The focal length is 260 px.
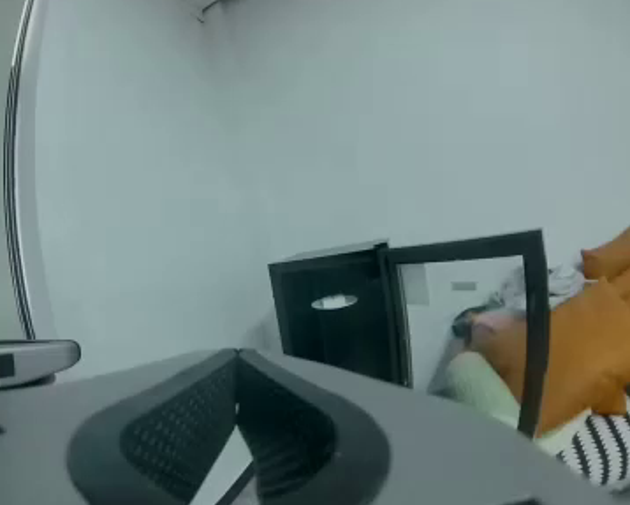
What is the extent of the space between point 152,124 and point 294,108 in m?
0.720

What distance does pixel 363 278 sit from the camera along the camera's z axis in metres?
0.862

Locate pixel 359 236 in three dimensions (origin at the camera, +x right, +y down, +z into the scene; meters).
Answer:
(0.208, -0.071, 1.257)

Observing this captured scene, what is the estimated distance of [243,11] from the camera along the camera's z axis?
4.005 ft

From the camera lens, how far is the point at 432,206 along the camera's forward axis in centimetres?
115.3

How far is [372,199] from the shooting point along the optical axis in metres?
1.220

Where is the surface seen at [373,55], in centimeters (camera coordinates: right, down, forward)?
(32.7, -91.8, 110.0)

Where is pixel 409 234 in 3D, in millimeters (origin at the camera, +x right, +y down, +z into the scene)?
(418, -73, 1196)

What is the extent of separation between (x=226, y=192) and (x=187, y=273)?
50.7cm

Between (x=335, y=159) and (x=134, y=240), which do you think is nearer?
(x=134, y=240)

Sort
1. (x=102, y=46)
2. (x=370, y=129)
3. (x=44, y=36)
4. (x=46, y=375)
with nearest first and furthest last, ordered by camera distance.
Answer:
(x=46, y=375), (x=44, y=36), (x=102, y=46), (x=370, y=129)

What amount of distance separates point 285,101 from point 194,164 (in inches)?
23.51

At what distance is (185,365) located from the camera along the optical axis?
0.089 meters

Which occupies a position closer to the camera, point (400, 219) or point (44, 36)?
point (44, 36)

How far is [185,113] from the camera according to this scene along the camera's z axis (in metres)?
1.023

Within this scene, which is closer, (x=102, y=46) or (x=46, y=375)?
(x=46, y=375)

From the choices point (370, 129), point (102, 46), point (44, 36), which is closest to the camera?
point (44, 36)

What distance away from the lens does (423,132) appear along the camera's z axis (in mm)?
1110

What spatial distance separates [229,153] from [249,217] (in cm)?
37.0

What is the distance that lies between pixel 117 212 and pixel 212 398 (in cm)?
82.8

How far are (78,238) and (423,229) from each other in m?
1.279

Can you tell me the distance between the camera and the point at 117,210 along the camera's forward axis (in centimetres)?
66.5

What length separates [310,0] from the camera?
1.117 metres
